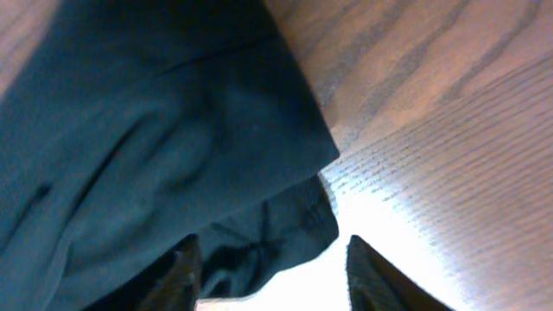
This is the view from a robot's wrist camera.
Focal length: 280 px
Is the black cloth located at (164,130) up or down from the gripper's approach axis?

Up.

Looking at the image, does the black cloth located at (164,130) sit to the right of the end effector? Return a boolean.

False

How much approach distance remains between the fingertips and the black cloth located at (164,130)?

5.5 centimetres.

